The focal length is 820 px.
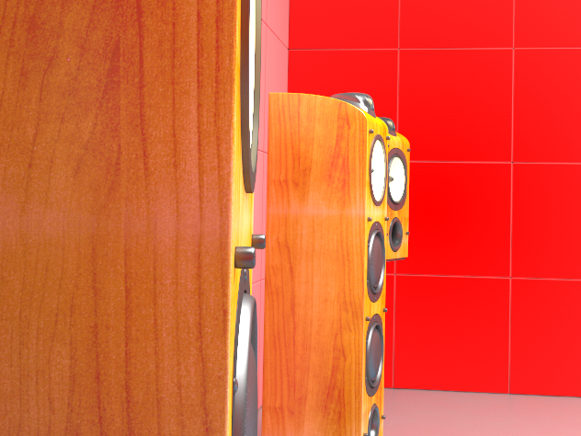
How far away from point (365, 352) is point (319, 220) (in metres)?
0.30

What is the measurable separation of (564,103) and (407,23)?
0.77 m

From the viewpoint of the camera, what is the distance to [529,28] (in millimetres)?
3483

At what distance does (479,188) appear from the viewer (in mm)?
3525

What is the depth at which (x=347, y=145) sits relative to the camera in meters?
1.76

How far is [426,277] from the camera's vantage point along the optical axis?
3.57 metres

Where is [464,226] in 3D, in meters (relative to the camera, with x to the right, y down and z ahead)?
(0.76, 0.04, 3.54)

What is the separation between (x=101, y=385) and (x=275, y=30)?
314 cm

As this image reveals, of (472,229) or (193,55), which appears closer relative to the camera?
(193,55)

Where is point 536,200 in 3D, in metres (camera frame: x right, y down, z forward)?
(1.06, -0.07, 3.49)

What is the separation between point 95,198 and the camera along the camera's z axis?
331 mm

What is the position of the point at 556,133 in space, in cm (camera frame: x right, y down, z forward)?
(115, -36, 347)

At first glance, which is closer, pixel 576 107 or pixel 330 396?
pixel 330 396

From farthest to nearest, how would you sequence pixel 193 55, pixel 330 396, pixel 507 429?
pixel 507 429
pixel 330 396
pixel 193 55

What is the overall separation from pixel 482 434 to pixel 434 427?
0.18 metres

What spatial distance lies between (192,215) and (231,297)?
37 millimetres

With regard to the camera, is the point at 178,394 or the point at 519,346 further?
the point at 519,346

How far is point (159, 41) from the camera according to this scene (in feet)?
1.08

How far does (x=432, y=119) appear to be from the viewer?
3.56m

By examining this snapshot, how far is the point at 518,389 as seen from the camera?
11.5ft

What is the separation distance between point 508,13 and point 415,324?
142 centimetres

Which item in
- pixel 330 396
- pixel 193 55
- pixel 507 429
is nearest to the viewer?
pixel 193 55

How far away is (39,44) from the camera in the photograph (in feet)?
1.08
